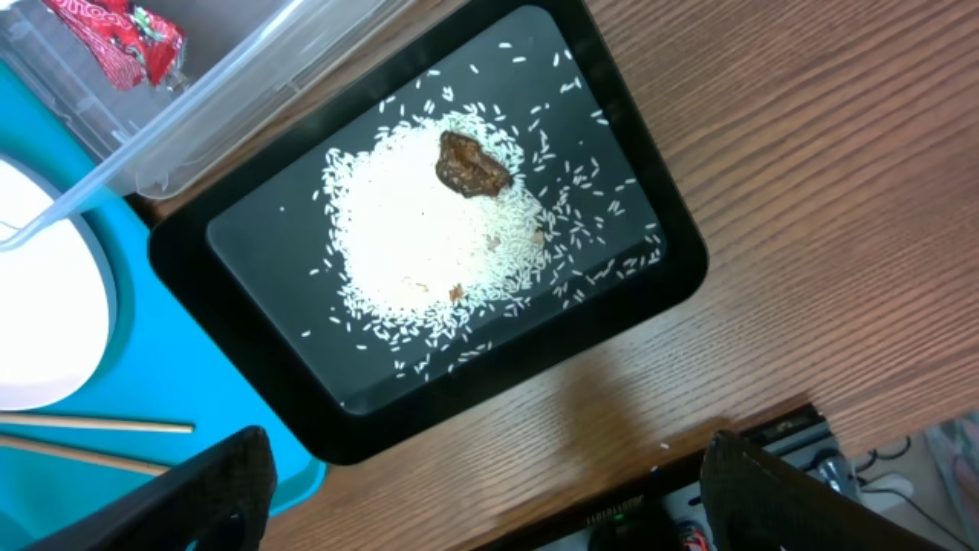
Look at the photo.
**Question:** Q: lateral offset of the white plate seen at [55, 276] from the end effector's fingertips. No need to be exact.
**Answer:** 283 mm to the left

**Question:** sideways move needed to align with the black tray seen at [352, 420]? No need to be exact.
**Answer:** 95 mm to the left

**Question:** How far does the white plate seen at [55, 276] lie from the point of view of this shot? No need to be exact.
**Answer:** 323 mm

**Question:** How far from the camera would you say the black tray seen at [352, 420] is? No need to be exact.
**Answer:** 351 mm

